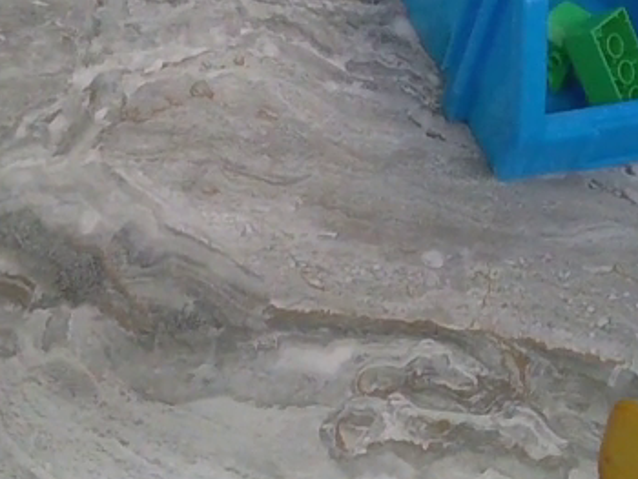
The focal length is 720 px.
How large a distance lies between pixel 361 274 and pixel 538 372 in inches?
3.59

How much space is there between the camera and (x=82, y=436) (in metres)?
0.307

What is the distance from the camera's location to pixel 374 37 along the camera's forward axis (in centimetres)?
45.6

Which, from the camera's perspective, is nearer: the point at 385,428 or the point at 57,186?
the point at 385,428

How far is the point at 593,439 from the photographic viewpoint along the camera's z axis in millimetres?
332

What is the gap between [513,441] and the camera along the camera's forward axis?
327mm

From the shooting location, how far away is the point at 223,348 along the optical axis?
0.335 meters

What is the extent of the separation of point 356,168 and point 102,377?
0.174 metres

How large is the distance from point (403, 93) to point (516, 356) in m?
0.168

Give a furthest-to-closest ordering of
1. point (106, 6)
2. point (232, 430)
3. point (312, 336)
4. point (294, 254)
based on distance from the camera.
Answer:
1. point (106, 6)
2. point (294, 254)
3. point (312, 336)
4. point (232, 430)

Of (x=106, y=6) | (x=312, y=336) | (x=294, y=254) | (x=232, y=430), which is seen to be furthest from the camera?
(x=106, y=6)

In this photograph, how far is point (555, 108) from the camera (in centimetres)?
42.9

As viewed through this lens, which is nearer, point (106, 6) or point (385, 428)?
point (385, 428)

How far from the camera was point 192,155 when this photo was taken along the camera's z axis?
0.393 m

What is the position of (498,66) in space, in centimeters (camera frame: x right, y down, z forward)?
(8.7, -8.5, 35.6)

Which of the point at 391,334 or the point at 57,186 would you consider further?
the point at 57,186

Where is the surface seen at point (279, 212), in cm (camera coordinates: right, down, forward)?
(-2.1, -1.5, 37.9)

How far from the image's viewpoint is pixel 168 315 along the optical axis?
34.1 cm

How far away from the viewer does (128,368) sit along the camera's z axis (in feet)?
1.066

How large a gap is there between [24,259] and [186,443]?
125mm

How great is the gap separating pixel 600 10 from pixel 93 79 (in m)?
0.318

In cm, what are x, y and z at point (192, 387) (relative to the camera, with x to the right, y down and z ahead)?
(-5.7, 6.6, 32.4)

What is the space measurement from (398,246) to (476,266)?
0.040 m
